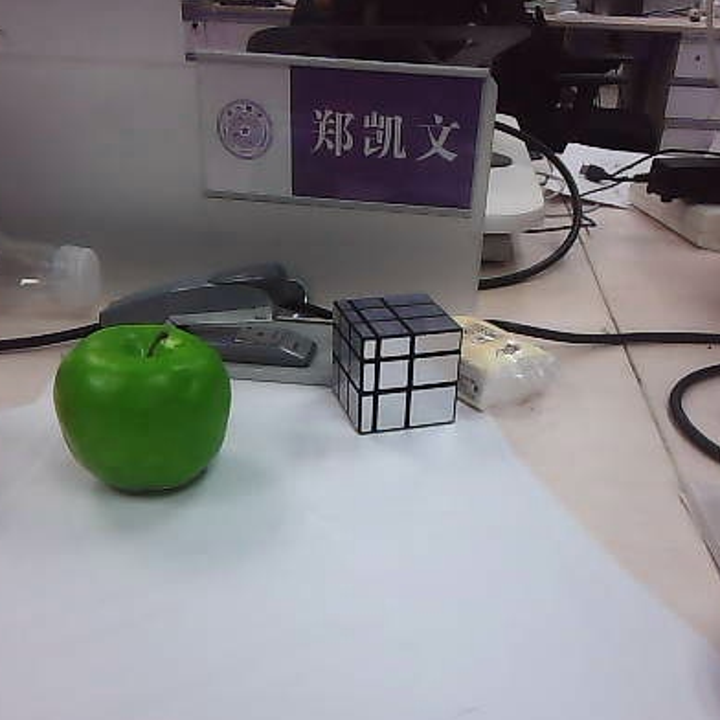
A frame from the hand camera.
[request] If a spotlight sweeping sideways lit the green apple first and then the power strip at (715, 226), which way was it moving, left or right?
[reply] right
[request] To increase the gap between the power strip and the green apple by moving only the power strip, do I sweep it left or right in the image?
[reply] right
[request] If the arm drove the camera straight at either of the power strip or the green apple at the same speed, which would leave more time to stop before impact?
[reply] the power strip
